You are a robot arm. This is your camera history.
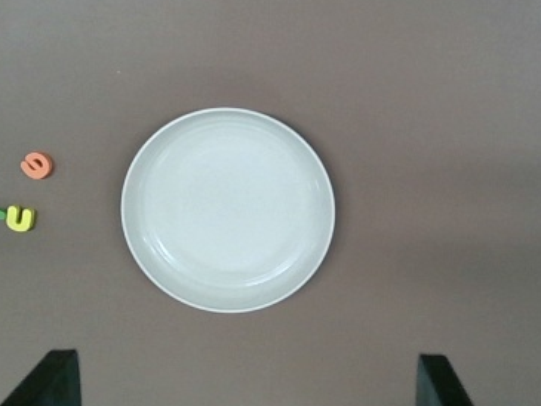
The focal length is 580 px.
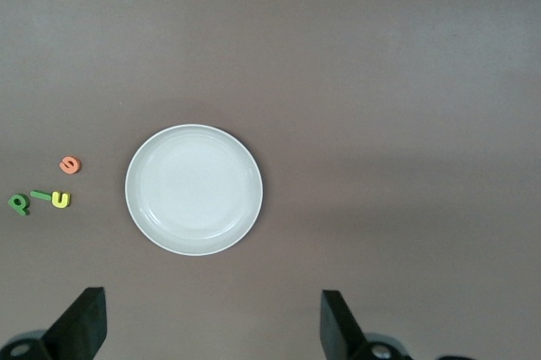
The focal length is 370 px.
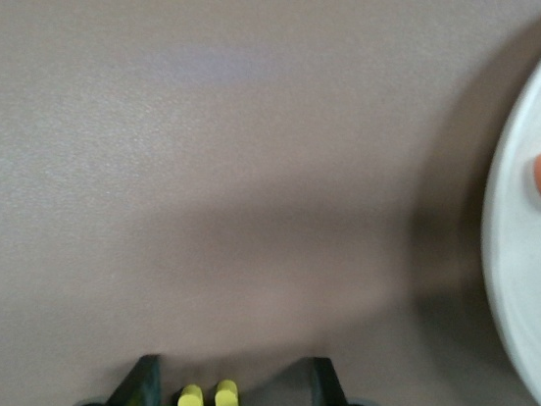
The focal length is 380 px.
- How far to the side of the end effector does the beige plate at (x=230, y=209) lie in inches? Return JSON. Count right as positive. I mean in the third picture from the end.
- {"right_in": -2}
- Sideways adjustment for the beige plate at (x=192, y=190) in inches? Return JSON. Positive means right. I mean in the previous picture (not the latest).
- {"right_in": -2}
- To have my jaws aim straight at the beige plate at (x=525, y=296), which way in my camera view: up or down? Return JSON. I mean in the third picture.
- {"estimate": "up"}
